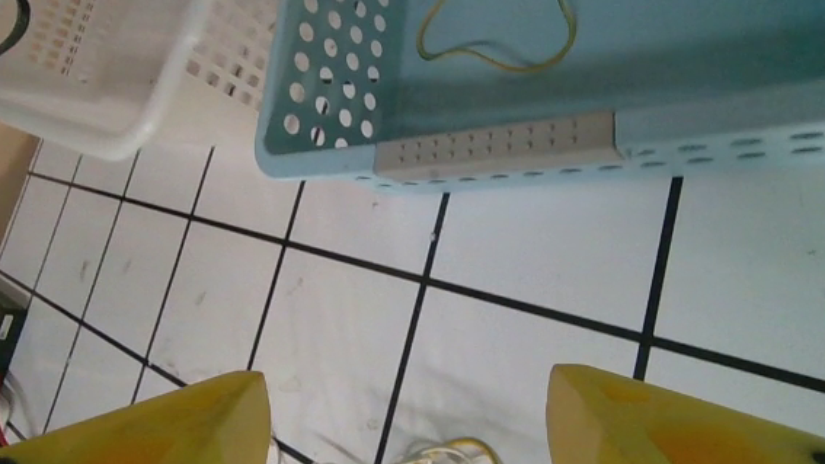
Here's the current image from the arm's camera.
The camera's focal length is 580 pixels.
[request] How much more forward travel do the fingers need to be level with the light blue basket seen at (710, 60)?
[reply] It's 148 mm.
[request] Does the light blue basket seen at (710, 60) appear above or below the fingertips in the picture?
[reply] The light blue basket seen at (710, 60) appears above the fingertips in the picture.
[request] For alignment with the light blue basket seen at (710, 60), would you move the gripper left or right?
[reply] I'd say right.
